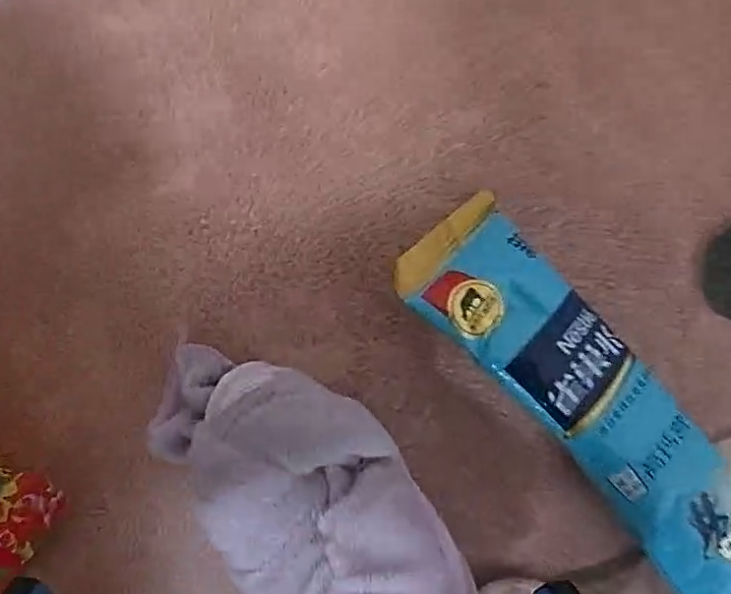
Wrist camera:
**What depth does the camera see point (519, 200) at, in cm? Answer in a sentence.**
In camera coordinates, point (519, 200) has a depth of 16.2 centimeters.

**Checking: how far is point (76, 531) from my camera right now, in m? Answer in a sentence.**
Relative to the camera, point (76, 531) sits at a depth of 0.162 meters.

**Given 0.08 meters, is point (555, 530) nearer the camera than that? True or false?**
false

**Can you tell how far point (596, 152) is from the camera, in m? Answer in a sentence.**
Point (596, 152) lies at roughly 0.162 meters from the camera.

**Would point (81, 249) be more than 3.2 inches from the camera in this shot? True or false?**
true

